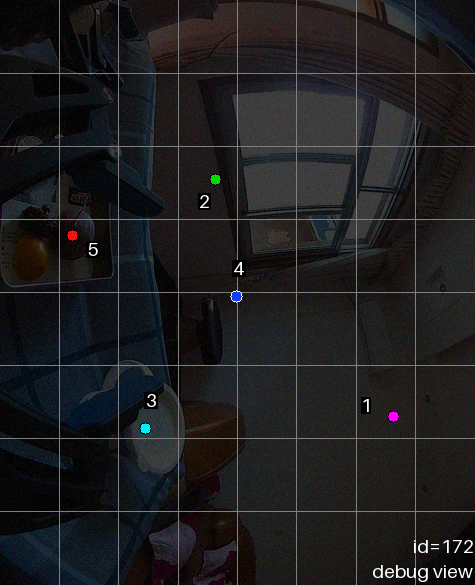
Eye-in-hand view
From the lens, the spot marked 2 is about 1.37 m away.
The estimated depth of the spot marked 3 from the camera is 0.17 m.
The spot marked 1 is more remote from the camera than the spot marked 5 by 1.49 m.
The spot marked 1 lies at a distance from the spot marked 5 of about 2.86 m.
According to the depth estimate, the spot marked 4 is 2.58 m from the camera.
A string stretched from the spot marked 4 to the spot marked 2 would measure 1.47 m.
